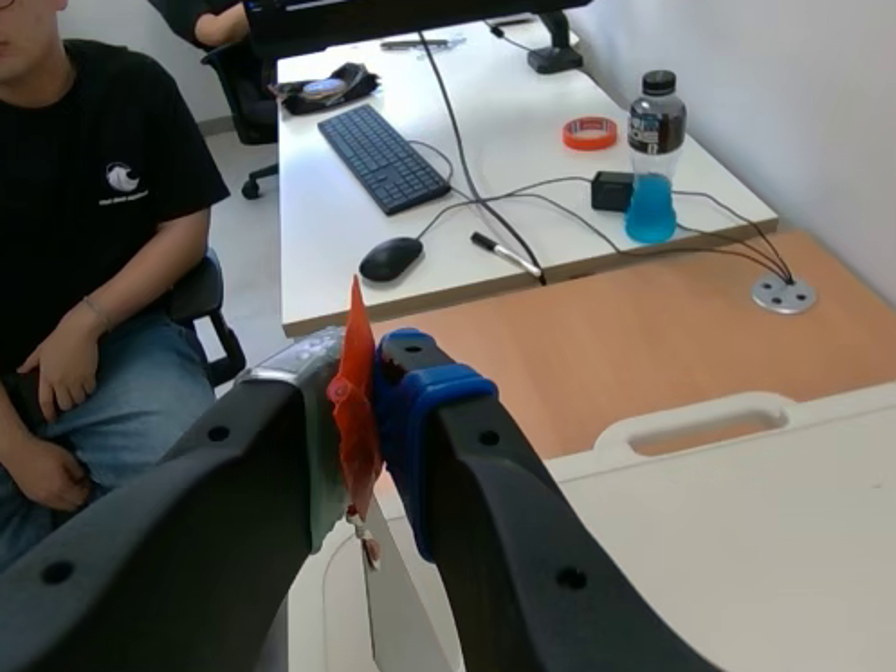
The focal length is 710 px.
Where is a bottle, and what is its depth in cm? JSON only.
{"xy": [658, 114], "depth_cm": 84.6}
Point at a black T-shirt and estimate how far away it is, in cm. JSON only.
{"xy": [22, 204], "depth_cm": 100.1}
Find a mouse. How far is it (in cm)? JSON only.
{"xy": [393, 254], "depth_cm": 97.9}
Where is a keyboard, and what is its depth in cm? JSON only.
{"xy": [386, 164], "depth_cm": 120.5}
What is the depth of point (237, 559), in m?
0.087
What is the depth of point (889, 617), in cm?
35.1
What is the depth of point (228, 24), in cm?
219.4
